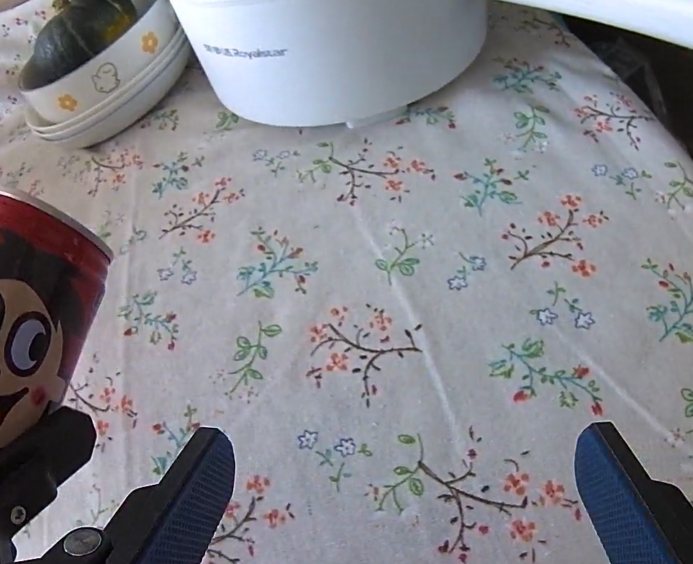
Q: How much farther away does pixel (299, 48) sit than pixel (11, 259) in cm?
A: About 15.6cm
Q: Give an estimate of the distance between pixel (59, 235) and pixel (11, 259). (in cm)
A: About 1.6cm
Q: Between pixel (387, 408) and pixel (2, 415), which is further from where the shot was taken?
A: Pixel (387, 408)
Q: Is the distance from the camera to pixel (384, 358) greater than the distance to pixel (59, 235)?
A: Yes
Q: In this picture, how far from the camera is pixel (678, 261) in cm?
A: About 22.8cm
